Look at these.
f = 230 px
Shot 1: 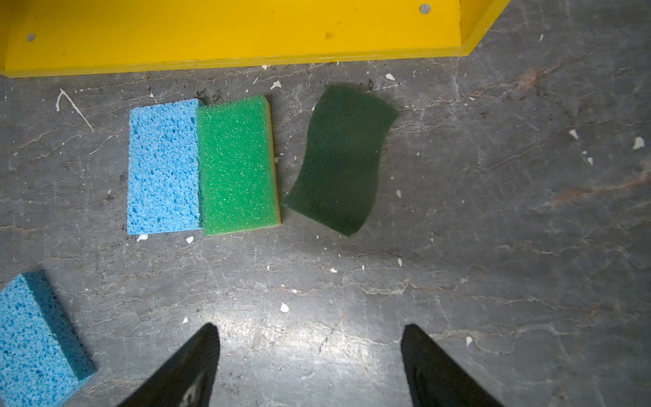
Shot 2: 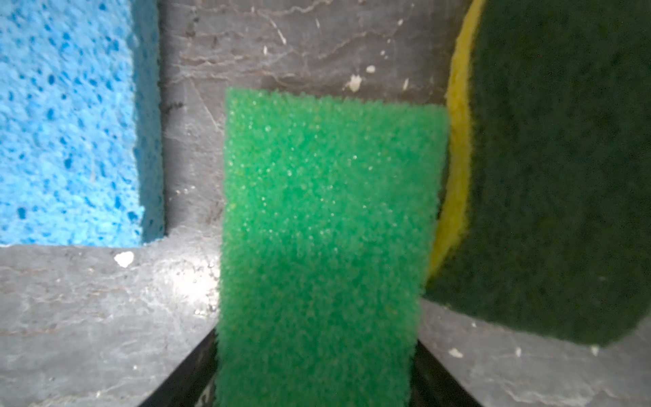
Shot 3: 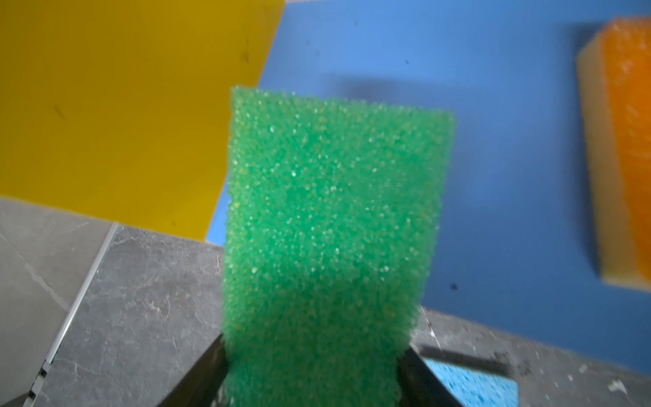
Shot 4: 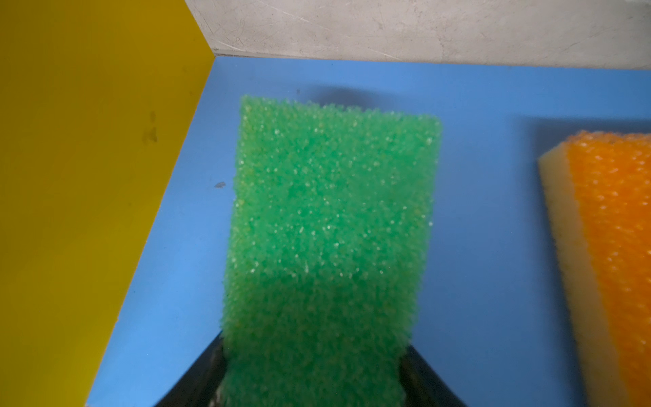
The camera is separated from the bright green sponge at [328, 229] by 7.1 centimeters.
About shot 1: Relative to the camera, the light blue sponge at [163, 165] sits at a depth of 22.2 centimeters.
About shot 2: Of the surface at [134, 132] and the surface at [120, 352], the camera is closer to the surface at [134, 132].
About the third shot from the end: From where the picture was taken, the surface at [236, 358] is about 7.3 centimeters away.
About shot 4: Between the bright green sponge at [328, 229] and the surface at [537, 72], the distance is 15.5 centimeters.
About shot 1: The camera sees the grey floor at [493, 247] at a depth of 19.3 centimeters.
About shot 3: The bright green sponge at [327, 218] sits 7.0 centimeters from the camera.
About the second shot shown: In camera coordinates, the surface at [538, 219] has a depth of 6.7 centimeters.
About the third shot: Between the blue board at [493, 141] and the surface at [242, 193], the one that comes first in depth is the surface at [242, 193].
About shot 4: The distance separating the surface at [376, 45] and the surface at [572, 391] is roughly 36.6 centimeters.
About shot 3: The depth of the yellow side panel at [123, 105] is 9.7 centimeters.
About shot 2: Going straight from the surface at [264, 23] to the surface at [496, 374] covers 16.2 centimeters.
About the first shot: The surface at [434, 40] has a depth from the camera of 20.5 centimeters.
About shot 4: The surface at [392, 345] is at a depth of 7.2 centimeters.
